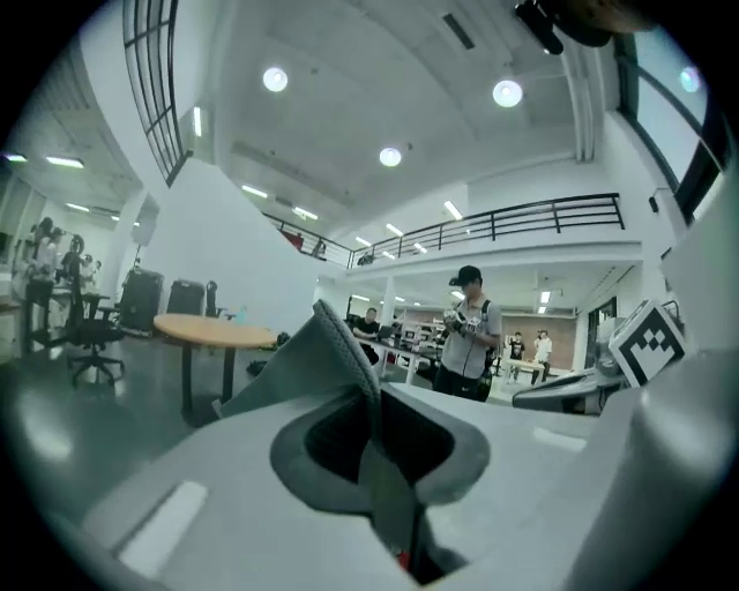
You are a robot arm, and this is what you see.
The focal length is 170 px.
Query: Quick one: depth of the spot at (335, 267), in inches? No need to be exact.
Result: About 231 in
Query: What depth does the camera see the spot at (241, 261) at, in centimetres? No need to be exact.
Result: About 297 cm
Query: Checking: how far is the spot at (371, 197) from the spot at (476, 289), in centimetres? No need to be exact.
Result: About 583 cm
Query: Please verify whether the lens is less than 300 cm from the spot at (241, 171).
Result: Nope
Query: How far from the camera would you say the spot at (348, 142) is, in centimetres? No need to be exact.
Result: About 386 cm
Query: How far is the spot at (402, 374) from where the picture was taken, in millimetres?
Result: About 3278 mm
